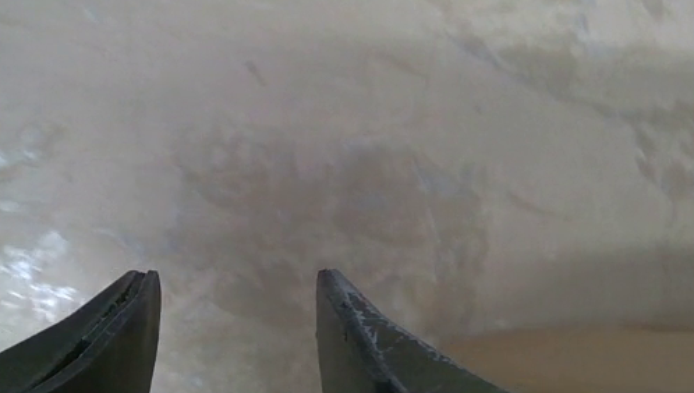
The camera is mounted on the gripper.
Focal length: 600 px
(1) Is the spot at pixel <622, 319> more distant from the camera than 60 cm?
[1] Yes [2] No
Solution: 2
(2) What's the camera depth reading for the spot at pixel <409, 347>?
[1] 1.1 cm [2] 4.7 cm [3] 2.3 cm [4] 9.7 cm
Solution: 4
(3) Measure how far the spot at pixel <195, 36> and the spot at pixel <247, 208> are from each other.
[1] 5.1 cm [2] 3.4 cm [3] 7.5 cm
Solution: 3
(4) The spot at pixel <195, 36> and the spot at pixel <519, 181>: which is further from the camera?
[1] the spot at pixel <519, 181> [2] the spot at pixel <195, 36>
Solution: 1
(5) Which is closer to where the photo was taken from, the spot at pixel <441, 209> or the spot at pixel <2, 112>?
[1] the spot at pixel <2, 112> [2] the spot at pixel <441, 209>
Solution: 1
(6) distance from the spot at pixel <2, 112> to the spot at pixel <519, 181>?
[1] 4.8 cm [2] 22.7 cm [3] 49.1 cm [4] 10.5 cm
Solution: 2
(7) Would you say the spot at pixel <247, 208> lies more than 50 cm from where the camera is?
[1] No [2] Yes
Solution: 1
